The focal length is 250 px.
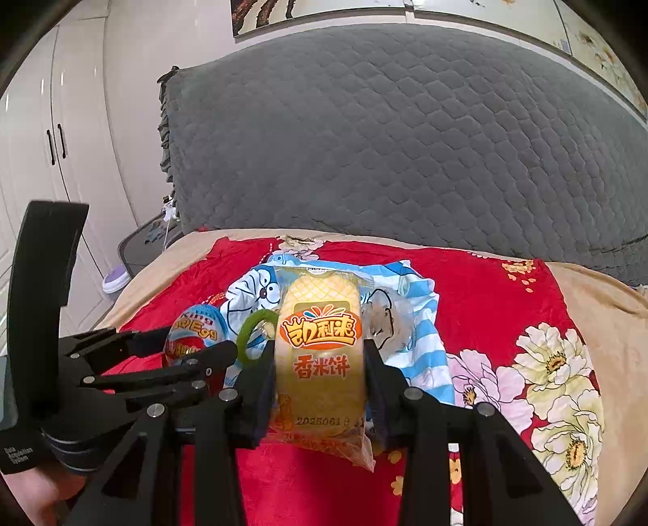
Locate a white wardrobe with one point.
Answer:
[48,170]

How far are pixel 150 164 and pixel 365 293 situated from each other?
1.41 metres

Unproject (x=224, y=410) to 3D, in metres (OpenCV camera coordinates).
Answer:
(-0.032, 0.042, 0.070)

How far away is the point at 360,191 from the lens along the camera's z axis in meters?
0.56

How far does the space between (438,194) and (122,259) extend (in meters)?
1.26

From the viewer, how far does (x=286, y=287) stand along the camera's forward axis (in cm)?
12.8

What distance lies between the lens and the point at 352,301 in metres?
0.12

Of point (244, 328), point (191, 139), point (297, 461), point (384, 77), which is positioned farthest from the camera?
point (191, 139)

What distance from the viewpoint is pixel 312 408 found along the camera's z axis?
9.6 cm

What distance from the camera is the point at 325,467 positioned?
0.21 meters

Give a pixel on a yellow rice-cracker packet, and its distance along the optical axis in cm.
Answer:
(319, 356), 10.2 cm

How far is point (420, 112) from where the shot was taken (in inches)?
16.69

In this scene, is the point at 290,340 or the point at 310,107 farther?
the point at 310,107

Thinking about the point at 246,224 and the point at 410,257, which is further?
the point at 246,224

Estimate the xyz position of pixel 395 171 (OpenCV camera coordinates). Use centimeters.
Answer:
(16.8, -25.5, 51.3)

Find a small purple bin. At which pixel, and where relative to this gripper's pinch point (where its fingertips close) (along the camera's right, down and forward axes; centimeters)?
[115, 278], offset (-105.9, -5.6, 82.1)

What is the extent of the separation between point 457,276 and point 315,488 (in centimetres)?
39.7

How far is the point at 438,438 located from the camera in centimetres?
5.5

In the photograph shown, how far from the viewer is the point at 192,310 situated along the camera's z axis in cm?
16.6

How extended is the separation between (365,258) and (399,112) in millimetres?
347
